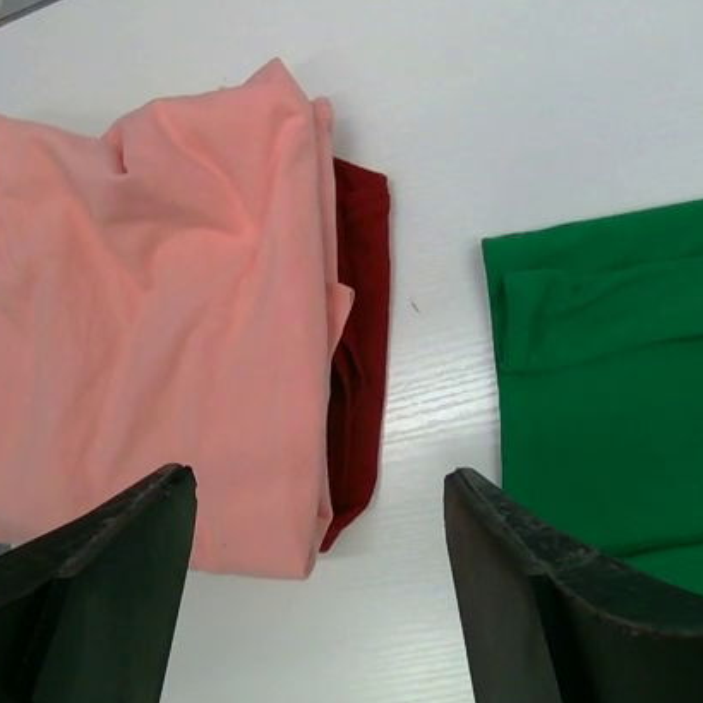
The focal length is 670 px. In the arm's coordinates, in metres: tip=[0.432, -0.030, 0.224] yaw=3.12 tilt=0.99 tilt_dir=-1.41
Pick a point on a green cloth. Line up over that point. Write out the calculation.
Green cloth: pixel (691, 348)
Going straight down, the gripper lands at: (442, 461)
Offset right in the image ≈ 0.119 m
Offset up in the image ≈ 0.052 m
Image right, in the arm's axes = (cos(yaw), sin(yaw)) = (cos(3.12), sin(3.12)) = (-1.000, 0.022)
Image up, in the arm's axes = (-sin(yaw), cos(yaw)) = (-0.022, -1.000)
Move = offset right × image right + offset up × image up = 0.119 × (-1.000, 0.022) + 0.052 × (-0.022, -1.000) = (-0.120, -0.049) m
Goal = tip + move = (0.432, -0.030) + (-0.120, -0.049) = (0.312, -0.079) m
Length of the move = √((-0.120)² + (-0.049)²) = 0.130 m
Lined up before the move (within 0.02 m)? 0.130 ≥ 0.02, so no
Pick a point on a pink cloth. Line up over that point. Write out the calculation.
Pink cloth: pixel (124, 299)
Going straight down, the gripper lands at: (442, 461)
Offset right in the image ≈ -0.159 m
Offset up in the image ≈ 0.087 m
Image right, in the arm's axes = (cos(yaw), sin(yaw)) = (cos(3.12), sin(3.12)) = (-1.000, 0.022)
Image up, in the arm's axes = (-sin(yaw), cos(yaw)) = (-0.022, -1.000)
Move = offset right × image right + offset up × image up = -0.159 × (-1.000, 0.022) + 0.087 × (-0.022, -1.000) = (0.157, -0.090) m
Goal = tip + move = (0.432, -0.030) + (0.157, -0.090) = (0.589, -0.120) m
Length of the move = √(0.157² + (-0.090)²) = 0.181 m
Lined up before the move (within 0.02 m)? 0.181 ≥ 0.02, so no
